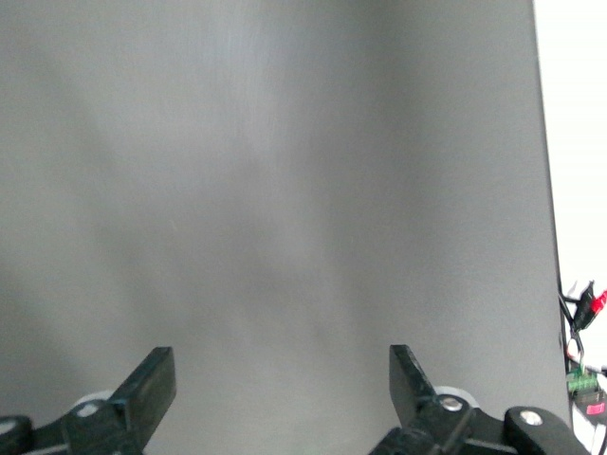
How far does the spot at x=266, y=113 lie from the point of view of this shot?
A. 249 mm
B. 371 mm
A.
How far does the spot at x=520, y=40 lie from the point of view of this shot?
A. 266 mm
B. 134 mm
A.
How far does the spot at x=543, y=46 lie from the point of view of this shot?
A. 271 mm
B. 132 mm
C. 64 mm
A.
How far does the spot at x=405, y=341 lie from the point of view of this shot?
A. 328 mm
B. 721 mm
A.
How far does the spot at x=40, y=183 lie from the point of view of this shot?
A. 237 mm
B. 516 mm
A.
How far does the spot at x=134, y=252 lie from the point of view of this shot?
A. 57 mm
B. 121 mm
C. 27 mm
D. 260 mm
D.
